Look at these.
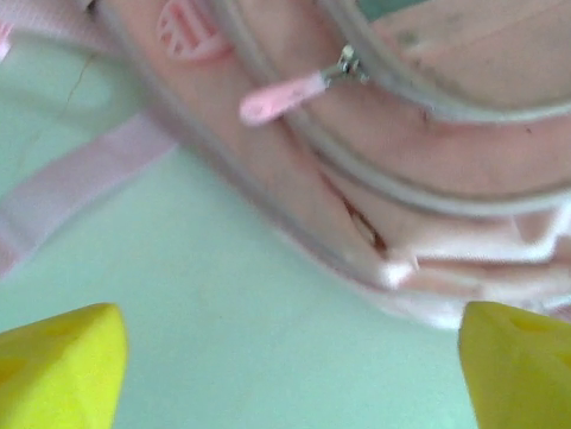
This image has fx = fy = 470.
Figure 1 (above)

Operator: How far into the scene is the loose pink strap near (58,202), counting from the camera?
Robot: 8.5 inches
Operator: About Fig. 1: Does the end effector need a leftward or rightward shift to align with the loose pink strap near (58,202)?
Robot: left
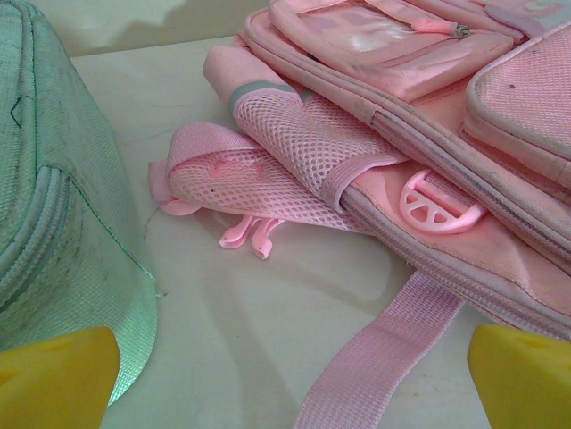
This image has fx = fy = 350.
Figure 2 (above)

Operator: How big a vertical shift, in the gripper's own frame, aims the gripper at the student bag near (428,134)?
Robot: up 1.4 inches
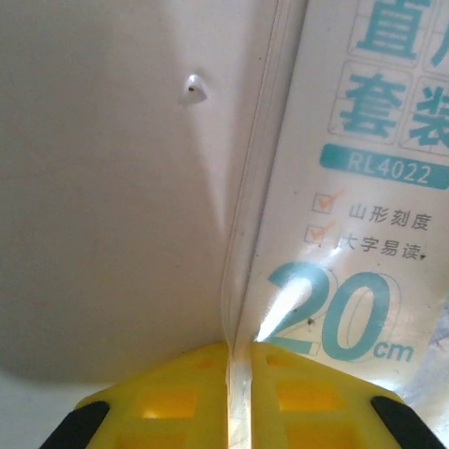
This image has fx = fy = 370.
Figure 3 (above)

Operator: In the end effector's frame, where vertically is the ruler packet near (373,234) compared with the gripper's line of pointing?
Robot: up 1.3 inches
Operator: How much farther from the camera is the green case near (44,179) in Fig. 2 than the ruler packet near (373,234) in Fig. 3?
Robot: 1.3 inches
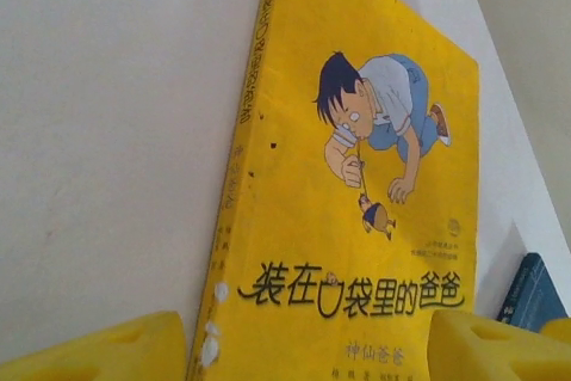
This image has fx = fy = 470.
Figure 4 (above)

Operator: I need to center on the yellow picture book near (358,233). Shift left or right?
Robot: right
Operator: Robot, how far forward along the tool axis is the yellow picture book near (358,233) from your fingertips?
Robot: 3.6 inches
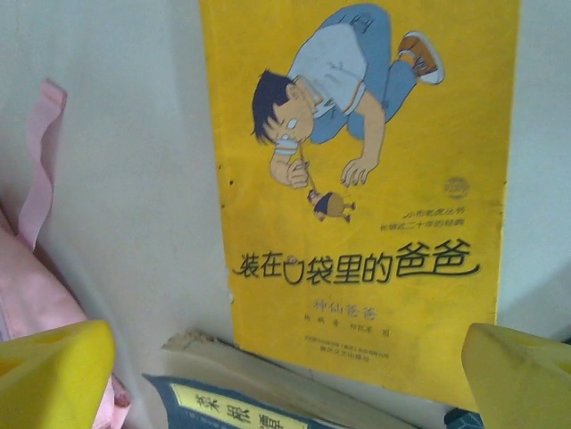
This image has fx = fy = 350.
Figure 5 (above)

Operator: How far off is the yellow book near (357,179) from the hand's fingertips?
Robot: 3.6 inches
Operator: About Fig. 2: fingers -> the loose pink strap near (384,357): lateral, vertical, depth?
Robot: right 1.5 inches, down 1.7 inches, forward 1.3 inches
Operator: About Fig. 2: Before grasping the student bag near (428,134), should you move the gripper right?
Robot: yes
